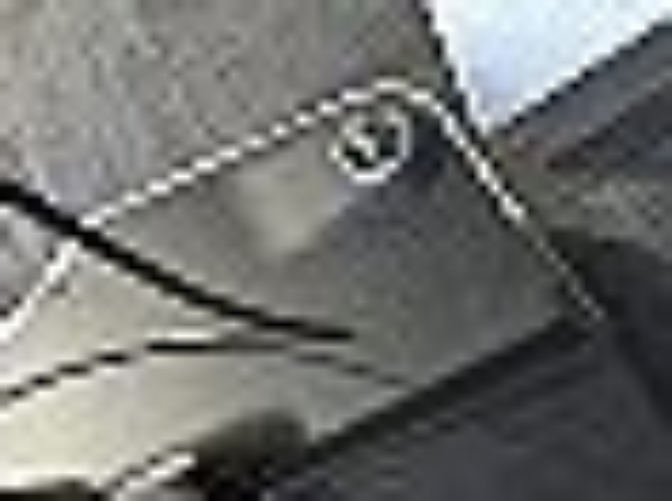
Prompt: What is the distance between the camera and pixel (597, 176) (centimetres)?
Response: About 95.2cm.

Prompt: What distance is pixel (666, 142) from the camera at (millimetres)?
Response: About 940mm.

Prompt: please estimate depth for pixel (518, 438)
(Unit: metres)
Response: About 0.628m.

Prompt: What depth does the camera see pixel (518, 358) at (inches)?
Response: About 24.8in.

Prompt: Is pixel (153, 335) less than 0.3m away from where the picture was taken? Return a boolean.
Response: False

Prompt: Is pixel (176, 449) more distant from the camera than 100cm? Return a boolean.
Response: False

